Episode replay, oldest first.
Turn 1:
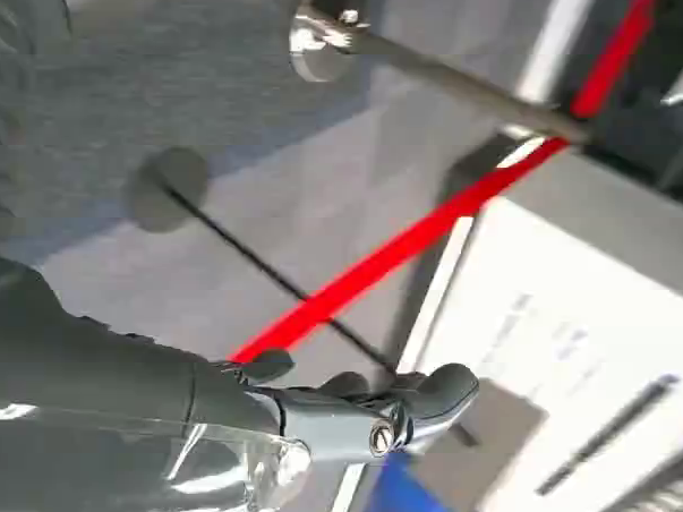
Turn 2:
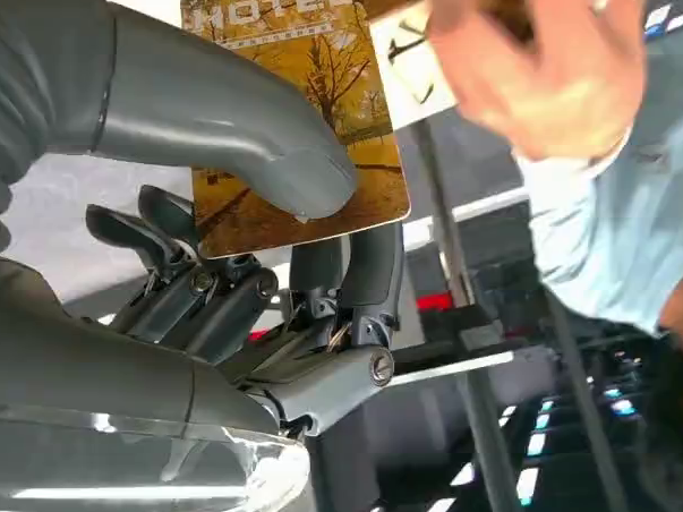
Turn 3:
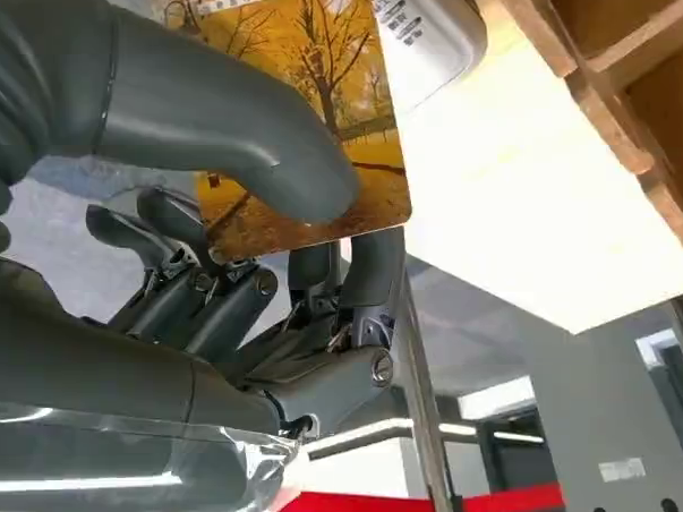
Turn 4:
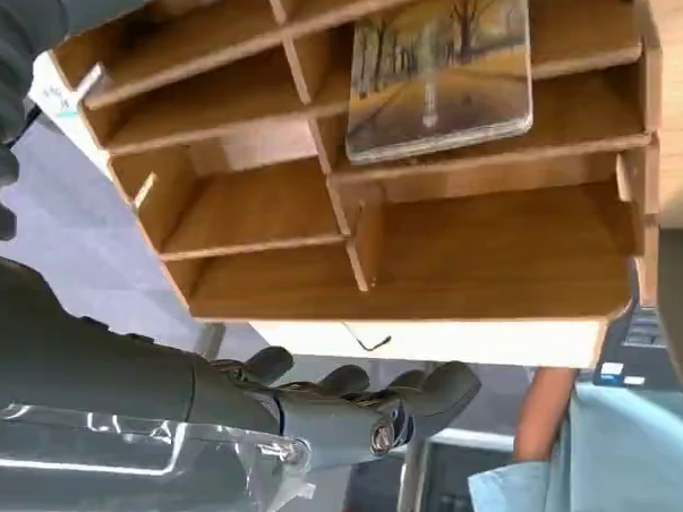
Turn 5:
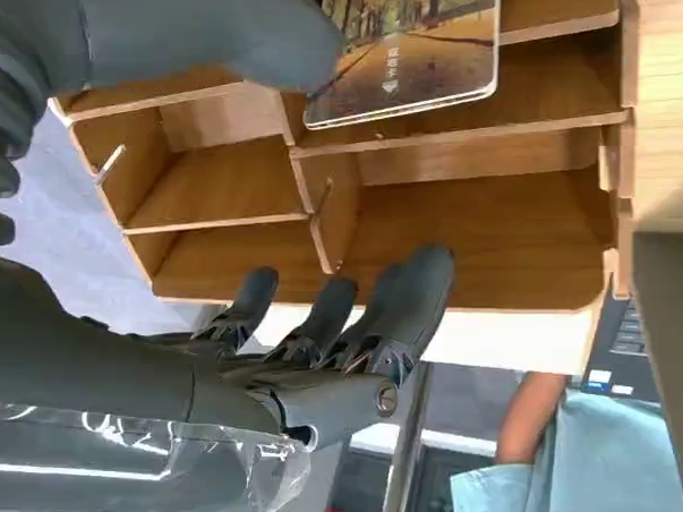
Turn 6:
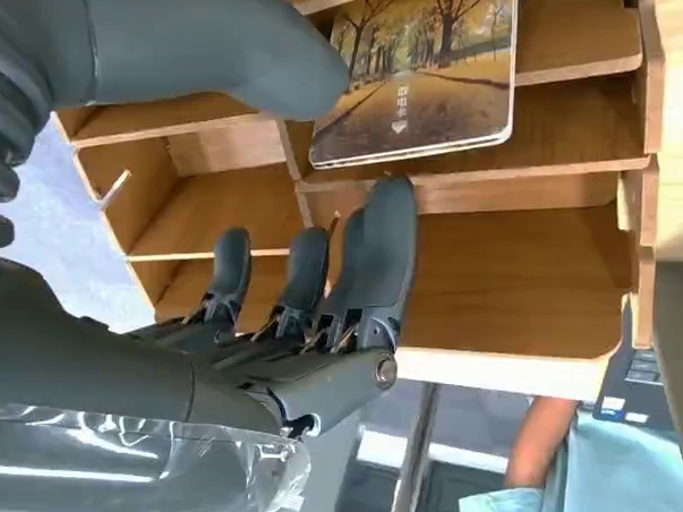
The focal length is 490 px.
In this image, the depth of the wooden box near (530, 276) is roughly 17 centimetres.
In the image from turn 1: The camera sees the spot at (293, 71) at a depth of 171 centimetres.
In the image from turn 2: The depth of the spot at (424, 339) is 103 centimetres.
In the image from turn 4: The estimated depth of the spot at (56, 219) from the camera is 213 centimetres.
